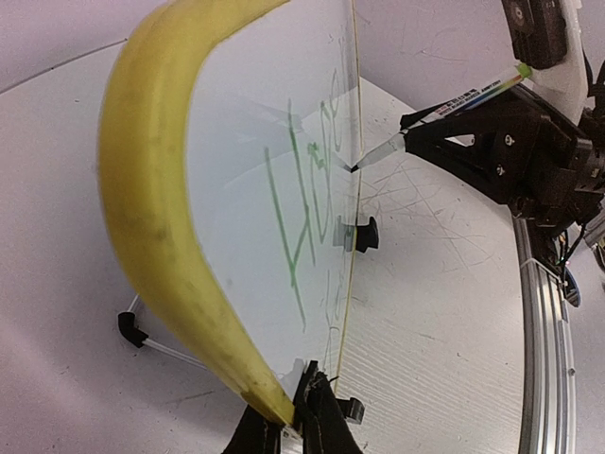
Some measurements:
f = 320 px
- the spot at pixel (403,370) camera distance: 9.4 inches
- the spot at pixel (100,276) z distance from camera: 8.0 inches
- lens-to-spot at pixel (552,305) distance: 13.9 inches
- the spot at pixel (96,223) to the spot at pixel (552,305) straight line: 22.1 inches
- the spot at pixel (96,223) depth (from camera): 8.9 inches
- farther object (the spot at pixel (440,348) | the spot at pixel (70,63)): the spot at pixel (70,63)
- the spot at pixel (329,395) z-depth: 3.0 inches
